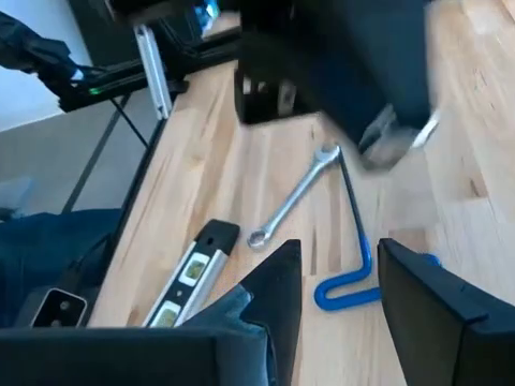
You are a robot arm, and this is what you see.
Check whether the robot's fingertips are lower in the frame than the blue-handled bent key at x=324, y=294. No.
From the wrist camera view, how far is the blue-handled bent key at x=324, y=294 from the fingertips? The fingertips are 7.6 inches from the blue-handled bent key at x=324, y=294.
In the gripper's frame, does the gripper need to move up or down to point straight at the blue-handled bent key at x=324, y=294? To aim directly at the blue-handled bent key at x=324, y=294, the end effector must shift, in its own frame, down.
